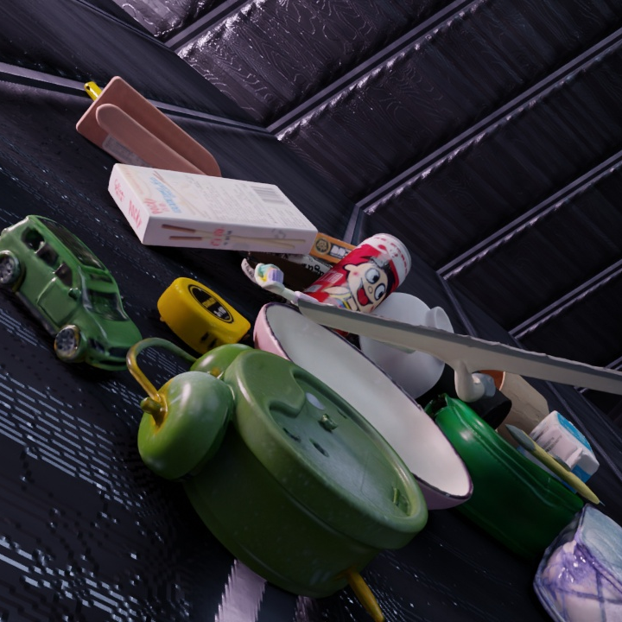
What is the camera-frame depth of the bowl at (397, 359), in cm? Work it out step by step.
Edges: (373, 312), (442, 374)
True size across the line of sight ≈ 8.9 cm
Size in the image = √((442 - 373)² + (374 - 312)²) = 93 px
Focal length ≈ 790 px
Depth = focal length · true size / size in the image = 790 · 8.9 / 93 = 75.6 cm
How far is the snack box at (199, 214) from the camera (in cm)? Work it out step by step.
Edges: (114, 201), (316, 229)
True size across the line of sight ≈ 17.0 cm
Size in the image = √((316 - 114)² + (229 - 201)²) = 204 px
Depth = focal length · true size / size in the image = 790 · 17.0 / 204 = 65.8 cm
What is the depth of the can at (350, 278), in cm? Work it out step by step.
Edges: (322, 303), (398, 238)
True size across the line of sight ≈ 8.8 cm
Size in the image = √((398 - 322)² + (303 - 238)²) = 100 px
Depth = focal length · true size / size in the image = 790 · 8.8 / 100 = 69.5 cm
